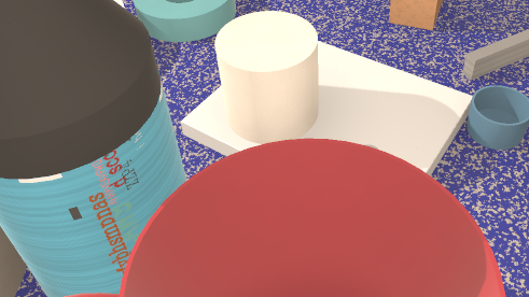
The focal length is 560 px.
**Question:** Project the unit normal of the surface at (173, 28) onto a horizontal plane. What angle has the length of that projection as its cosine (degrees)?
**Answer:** 0 degrees

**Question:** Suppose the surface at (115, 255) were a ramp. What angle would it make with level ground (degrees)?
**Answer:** 90 degrees

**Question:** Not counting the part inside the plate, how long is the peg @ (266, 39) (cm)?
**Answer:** 4.9 centimeters

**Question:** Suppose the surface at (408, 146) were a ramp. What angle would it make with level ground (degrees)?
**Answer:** 0 degrees

